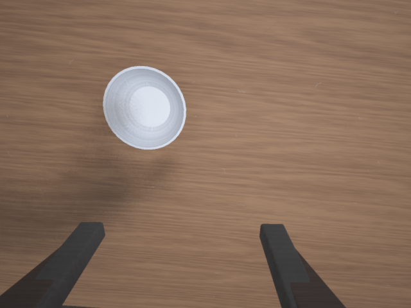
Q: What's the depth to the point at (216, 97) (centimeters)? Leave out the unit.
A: 31.7
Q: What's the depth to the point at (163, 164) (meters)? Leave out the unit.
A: 0.354
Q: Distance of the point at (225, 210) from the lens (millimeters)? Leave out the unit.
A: 382
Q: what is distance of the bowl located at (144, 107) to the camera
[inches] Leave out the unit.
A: 12.6
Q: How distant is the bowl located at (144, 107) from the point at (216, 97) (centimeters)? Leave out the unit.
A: 10.5
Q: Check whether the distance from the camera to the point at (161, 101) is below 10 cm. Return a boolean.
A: False
